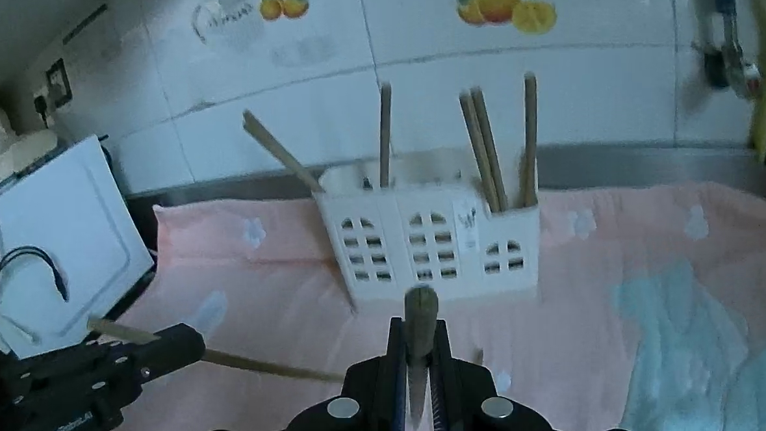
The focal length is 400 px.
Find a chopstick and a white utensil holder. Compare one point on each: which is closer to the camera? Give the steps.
Chopstick: pixel (252, 124), depth ≈ 28.7 cm
White utensil holder: pixel (425, 230), depth ≈ 33.9 cm
Compare the depths: 28.7 < 33.9
Closer: chopstick
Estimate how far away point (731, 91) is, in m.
0.323
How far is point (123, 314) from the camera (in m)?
0.475
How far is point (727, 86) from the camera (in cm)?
31.7
